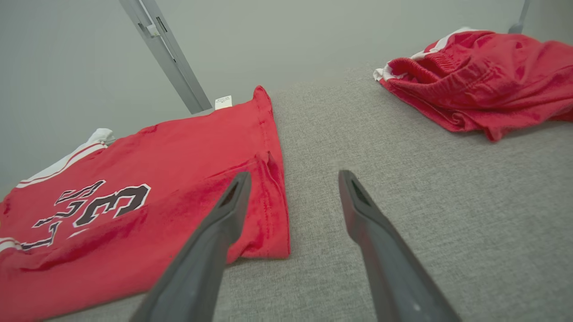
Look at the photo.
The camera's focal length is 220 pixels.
Estimate, in the real 3D scene, the distance from pixel <416, 268> to the metal post at <165, 54>. Roughly is fine.
Looks like 698mm.
Pick the farther one: the metal post at <165, 54> or pixel <427, 213>.
The metal post at <165, 54>, by depth.
What's the length of the vector from pixel <74, 304> to pixel <227, 131>? Roughly is fine.
Somewhere around 203mm.
How far away does pixel <396, 24> sit from the point where this was shot? Roughly is fine.
I'd say 584mm.
Compared to pixel <416, 268>, how much farther from the lens is pixel <117, 41>? Roughly is fine.
By about 481mm.
how much deeper in the frame is pixel <227, 131> than pixel <74, 304>
Roughly is fine.
It's 119mm farther away.
How far are pixel <154, 93> and pixel <117, 41> from each other? Roughly is fine.
I'd say 150mm.
Estimate how far from the lens pixel <154, 93> is. Roughly is fine.
Roughly 639mm.
